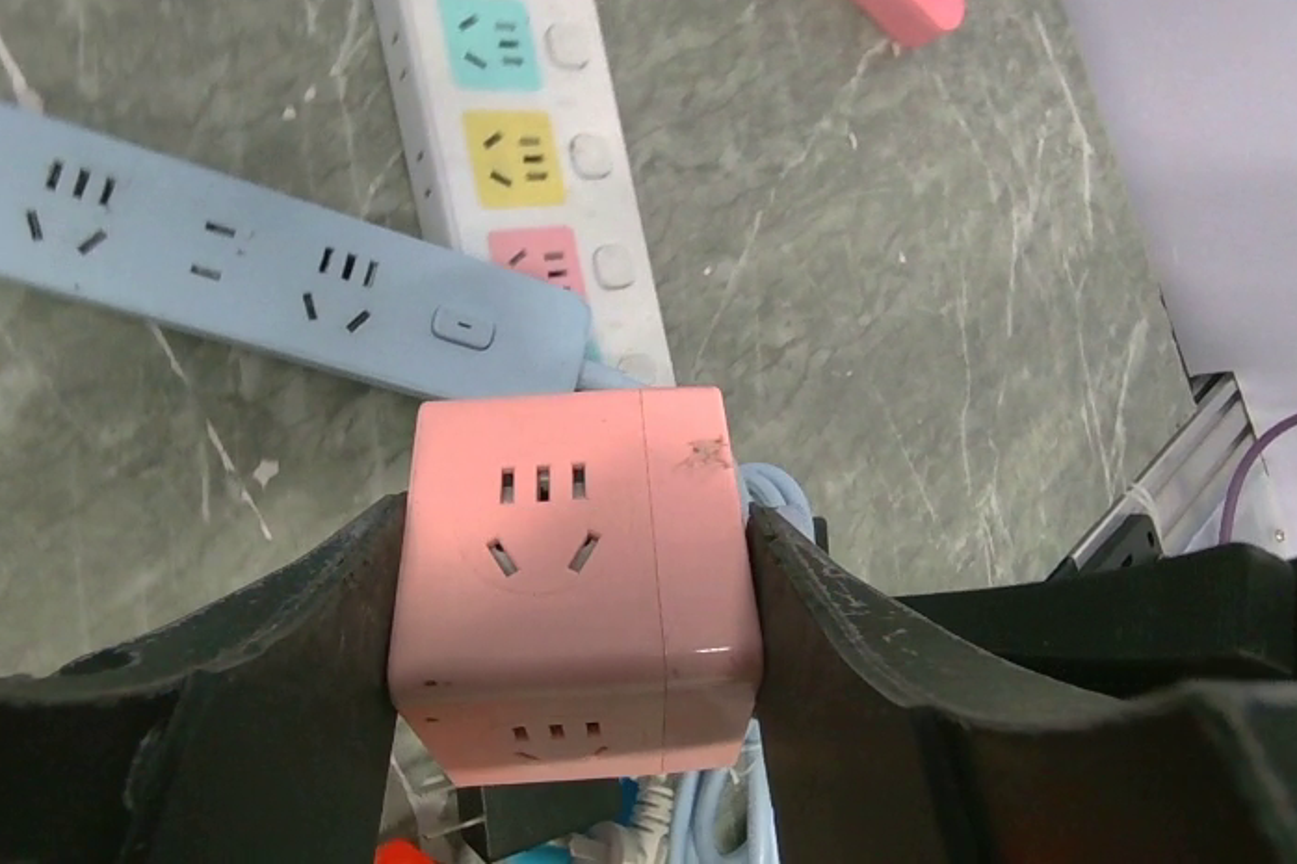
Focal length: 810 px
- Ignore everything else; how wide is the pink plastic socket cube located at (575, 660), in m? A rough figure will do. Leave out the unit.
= 0.06
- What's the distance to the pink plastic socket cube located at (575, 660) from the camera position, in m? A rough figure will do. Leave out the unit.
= 0.12
